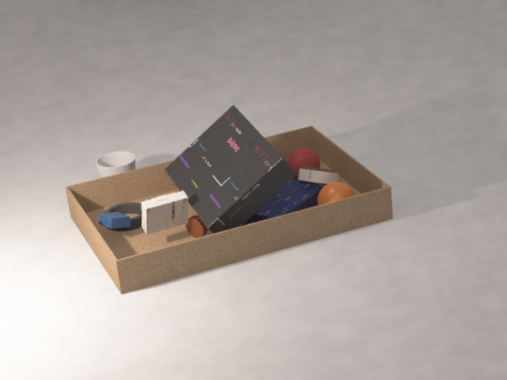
Prompt: I want to know how far the box at pixel (165, 212) is from the camera. No need to be exact.
Response: 2.6m

Prompt: Measured from the camera, is the spot at pixel (245, 236) farther than the spot at pixel (207, 111)?
Response: No

Prompt: Give the depth of the bolt at pixel (196, 227) relative to the camera. No need to be exact.
Response: 2.6m

